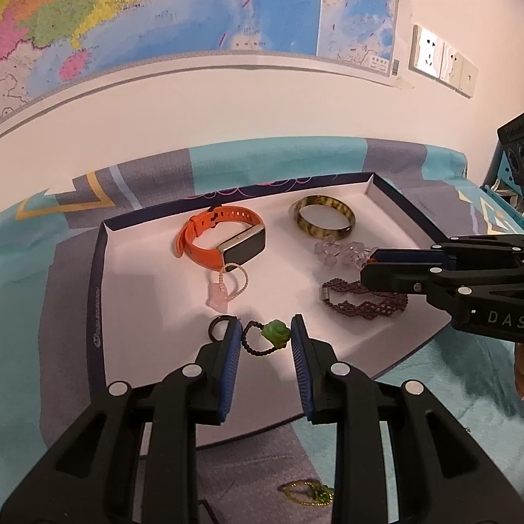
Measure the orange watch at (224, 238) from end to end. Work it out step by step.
Actual span ≈ 7.2 cm
Edge pixels: (175, 238), (265, 238)
Span in the image = 265 - 175 = 90 px
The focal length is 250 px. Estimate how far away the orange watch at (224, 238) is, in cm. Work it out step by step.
Distance = focal length · actual span / span in the image = 250 · 7.2 / 90 = 20.0 cm
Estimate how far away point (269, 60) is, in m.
0.214
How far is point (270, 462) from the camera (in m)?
0.103
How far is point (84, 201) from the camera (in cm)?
22.5
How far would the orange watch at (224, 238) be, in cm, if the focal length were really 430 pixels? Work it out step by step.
Distance = focal length · actual span / span in the image = 430 · 7.2 / 90 = 34.4 cm
